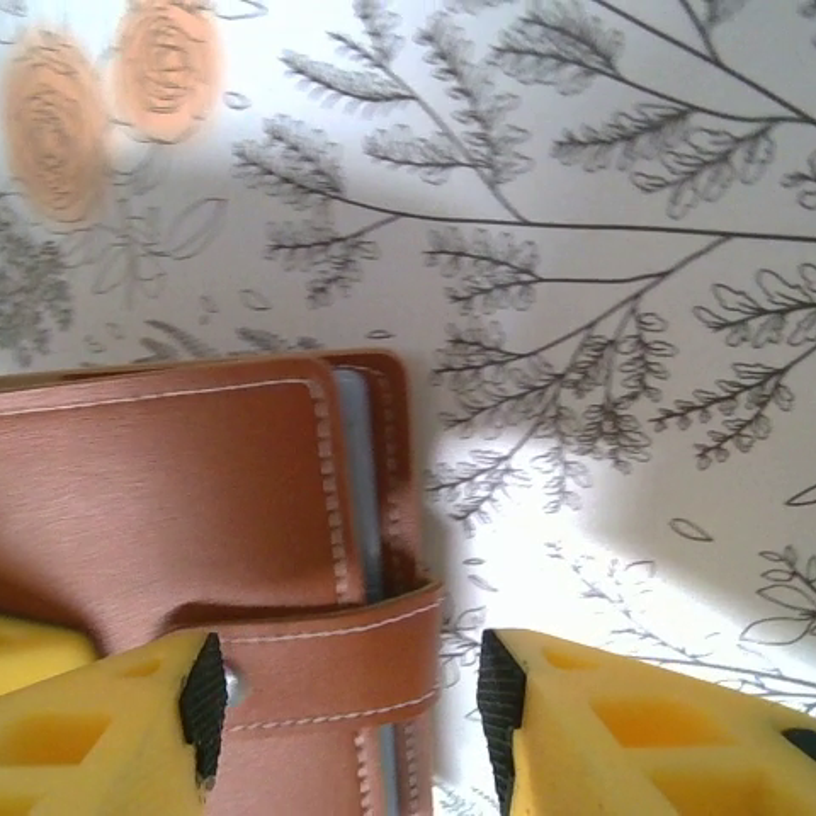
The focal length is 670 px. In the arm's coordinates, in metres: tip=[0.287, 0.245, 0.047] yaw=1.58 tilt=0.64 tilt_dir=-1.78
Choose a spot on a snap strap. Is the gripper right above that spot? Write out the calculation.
Snap strap: at (306, 672)
Spot straight below the gripper: (402, 614)
Offset right in the image ~ -0.011 m
Offset up in the image ~ -0.009 m
Image right, in the arm's axes = (cos(yaw), sin(yaw)) = (cos(1.58), sin(1.58)) = (-0.009, 1.000)
Image up, in the arm's axes = (-sin(yaw), cos(yaw)) = (-1.000, -0.009)
Move = offset right * image right + offset up * image up = -0.011 * (-0.009, 1.000) + (-0.009) * (-1.000, -0.009) = (0.009, -0.011) m
Goal = tip + move = (0.287, 0.245) + (0.009, -0.011) = (0.296, 0.234) m
Distance to move = sqrt(0.009**2 + (-0.011)**2) = 0.014 m
Lined up (within 0.02 m)? 0.014 < 0.02, so yes
